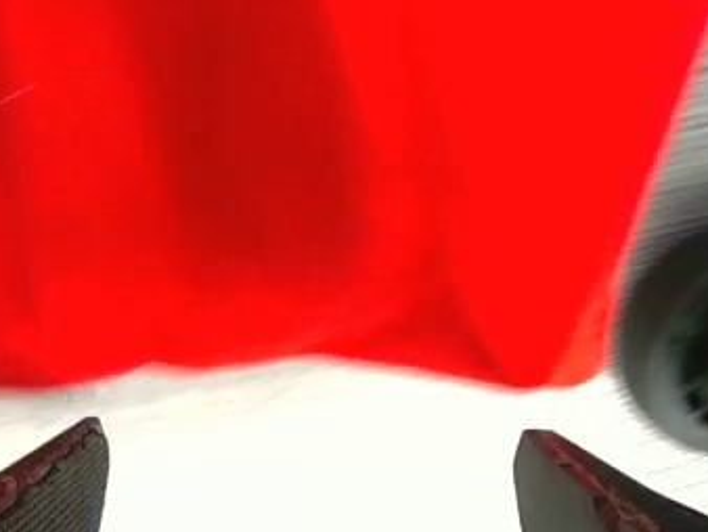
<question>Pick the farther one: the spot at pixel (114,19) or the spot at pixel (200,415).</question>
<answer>spot at pixel (200,415)</answer>
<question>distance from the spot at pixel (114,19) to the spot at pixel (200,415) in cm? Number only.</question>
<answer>8.3</answer>
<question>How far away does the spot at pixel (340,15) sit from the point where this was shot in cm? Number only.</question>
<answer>12.3</answer>
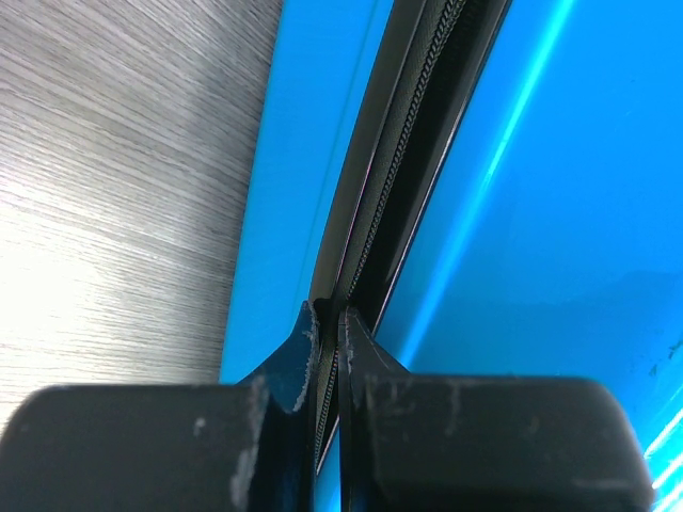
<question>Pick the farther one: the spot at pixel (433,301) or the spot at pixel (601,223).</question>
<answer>spot at pixel (433,301)</answer>
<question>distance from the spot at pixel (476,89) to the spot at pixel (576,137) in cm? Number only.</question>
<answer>2.8</answer>
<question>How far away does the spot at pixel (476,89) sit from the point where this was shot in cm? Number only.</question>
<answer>11.1</answer>
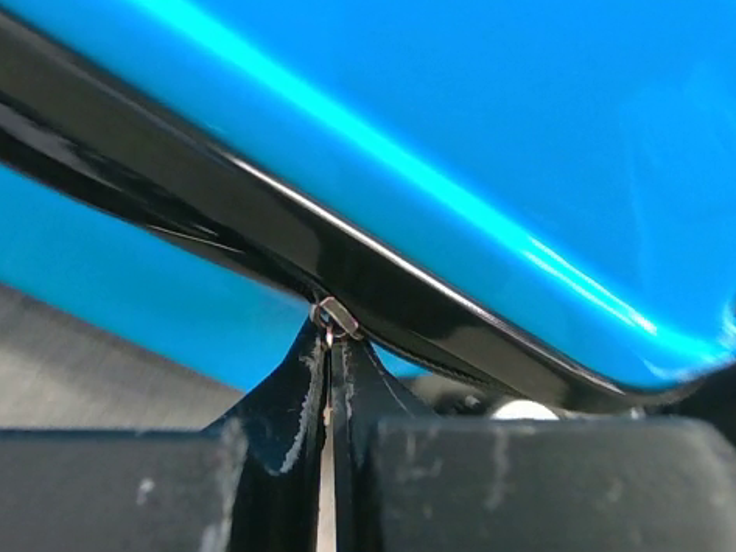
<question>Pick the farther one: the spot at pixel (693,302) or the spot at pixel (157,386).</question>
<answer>spot at pixel (157,386)</answer>
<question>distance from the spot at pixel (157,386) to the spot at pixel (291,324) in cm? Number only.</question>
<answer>7.3</answer>
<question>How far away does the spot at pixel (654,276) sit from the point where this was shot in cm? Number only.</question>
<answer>12.0</answer>
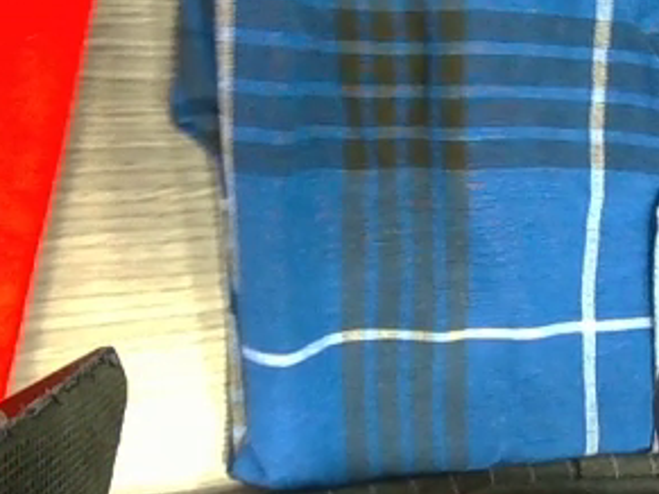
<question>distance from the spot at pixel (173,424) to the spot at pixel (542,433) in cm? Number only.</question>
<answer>9.9</answer>
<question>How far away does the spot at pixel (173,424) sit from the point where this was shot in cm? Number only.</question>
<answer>23.6</answer>
